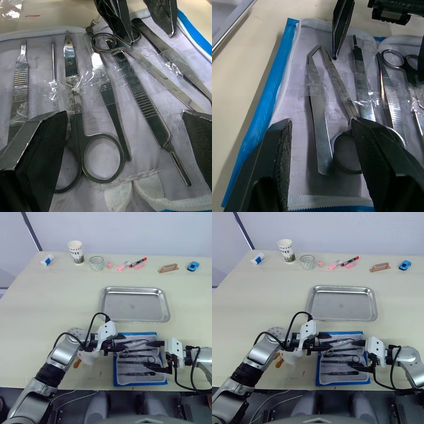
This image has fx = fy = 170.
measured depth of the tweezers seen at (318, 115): 11.2 cm
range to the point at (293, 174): 9.2 cm
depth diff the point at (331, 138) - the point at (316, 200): 2.0 cm
